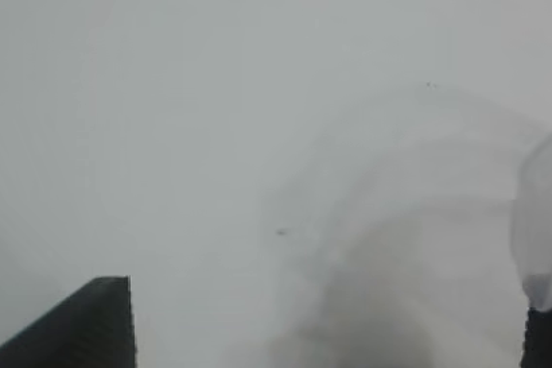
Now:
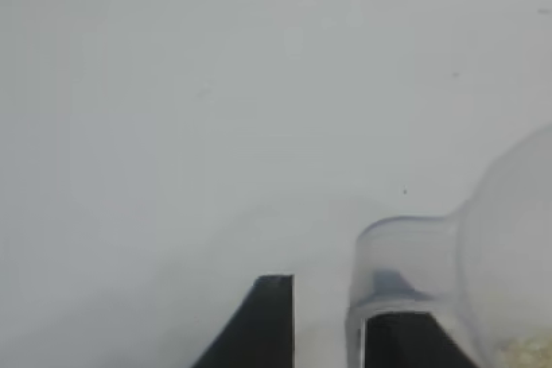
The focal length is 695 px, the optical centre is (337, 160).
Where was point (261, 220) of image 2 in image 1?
[292, 116]
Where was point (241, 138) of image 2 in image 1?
[273, 41]
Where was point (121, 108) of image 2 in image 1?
[156, 15]
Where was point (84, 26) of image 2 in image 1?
out of view
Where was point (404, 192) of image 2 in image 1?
[433, 88]
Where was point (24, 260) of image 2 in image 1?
[67, 154]
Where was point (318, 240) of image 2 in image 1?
[348, 133]
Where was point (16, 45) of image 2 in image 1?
out of view
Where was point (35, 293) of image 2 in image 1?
[78, 183]
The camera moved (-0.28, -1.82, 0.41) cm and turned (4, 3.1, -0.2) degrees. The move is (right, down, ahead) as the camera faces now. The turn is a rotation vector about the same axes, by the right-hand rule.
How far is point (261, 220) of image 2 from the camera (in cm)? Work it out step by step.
Match in image 1: (292, 116)
Lens distortion: small
With the camera's turn undone = (292, 116) rotated by (-4, -3.1, 0.2) degrees = (254, 164)
Shift in y = 164 - 220 = -56 px
Pixels from centre = 164 - 160 = 4 px
Depth = (focal length * move down - pixels from centre * move ahead) / shift = (695 * (-1.82) - 4 * 0.41) / (-56) = (-1264.9 - 1.64) / (-56) = -1266.54 / (-56) = 22.6 cm
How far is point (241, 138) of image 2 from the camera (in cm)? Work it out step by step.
Match in image 1: (273, 41)
Lens distortion: small
With the camera's turn undone = (273, 41) rotated by (-4, -3.1, 0.2) degrees = (236, 90)
Shift in y = 90 - 138 = -48 px
Pixels from centre = 90 - 160 = -70 px
Depth = (focal length * move down - pixels from centre * move ahead) / shift = (695 * (-1.82) - (-70) * 0.41) / (-48) = (-1264.9 - (-28.7)) / (-48) = -1236.2 / (-48) = 25.8 cm
